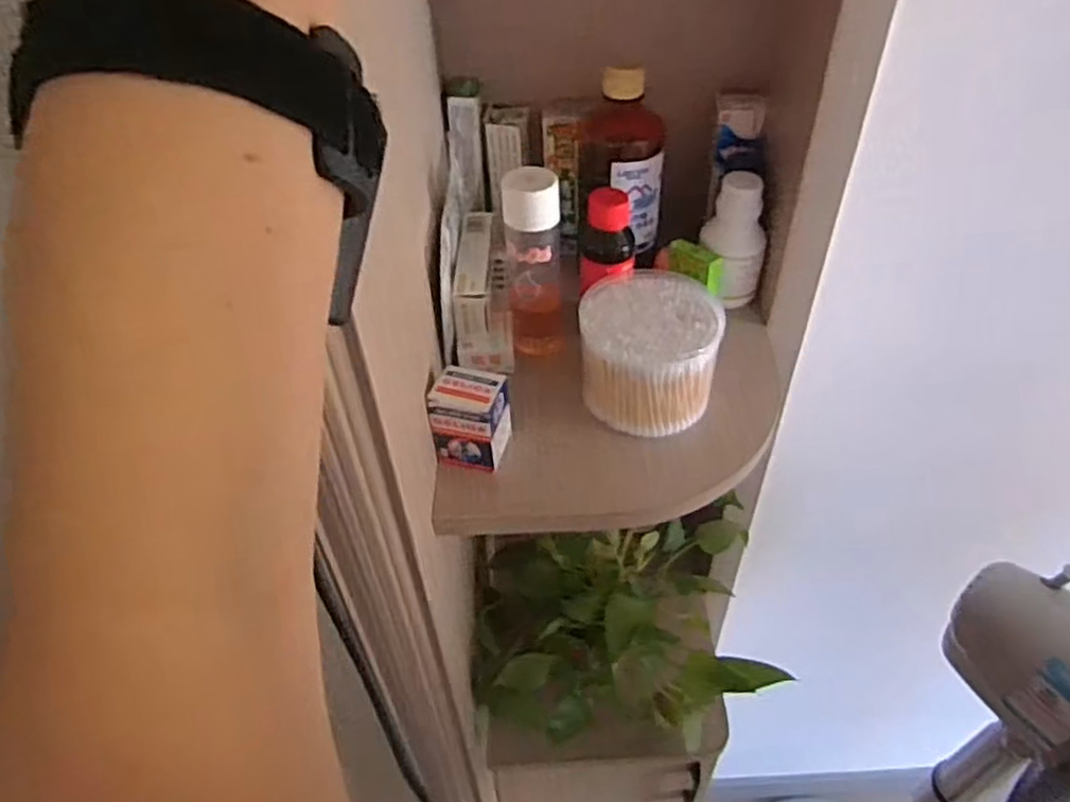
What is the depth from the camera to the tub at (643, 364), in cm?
56.0
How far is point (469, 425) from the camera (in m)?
0.49
